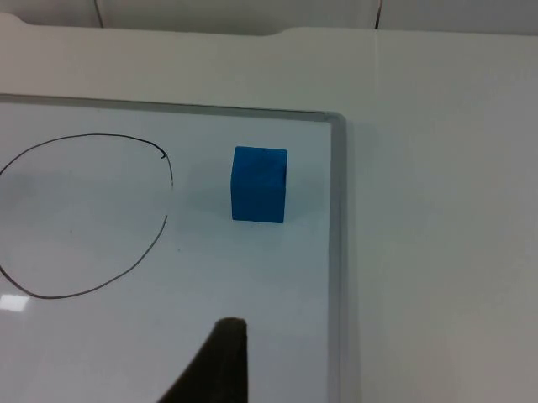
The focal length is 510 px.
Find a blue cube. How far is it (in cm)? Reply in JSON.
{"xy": [258, 184], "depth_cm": 44.3}
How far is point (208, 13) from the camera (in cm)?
72.7
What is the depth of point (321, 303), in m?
0.42
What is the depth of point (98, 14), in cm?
74.1
